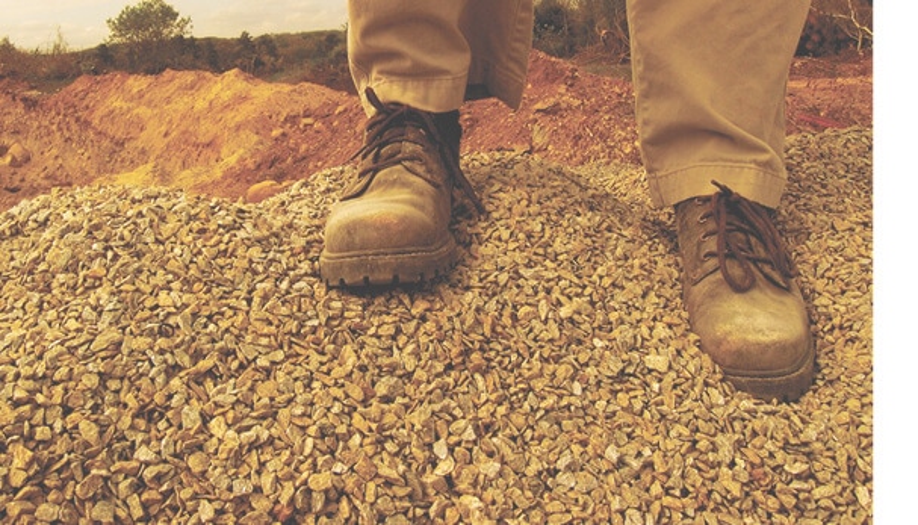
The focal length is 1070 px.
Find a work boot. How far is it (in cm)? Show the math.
Location: (744, 295)
Opposite edges: (707, 197), (785, 400)
Size in pixels = √((785 - 707)² + (400 - 197)²) = 217 px
Real size ≈ 19.1 cm
Depth = focal length · real size / size in pixels = 1070 · 19.1 / 217 = 94.2 cm
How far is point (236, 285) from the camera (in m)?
0.92
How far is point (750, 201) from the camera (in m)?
1.00
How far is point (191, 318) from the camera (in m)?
0.87
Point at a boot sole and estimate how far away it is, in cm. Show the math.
Location: (386, 267)
Opposite edges: (319, 273), (454, 260)
Size in pixels = √((454 - 319)² + (273 - 260)²) = 136 px
Real size ≈ 11.4 cm
Depth = focal length · real size / size in pixels = 1070 · 11.4 / 136 = 89.7 cm
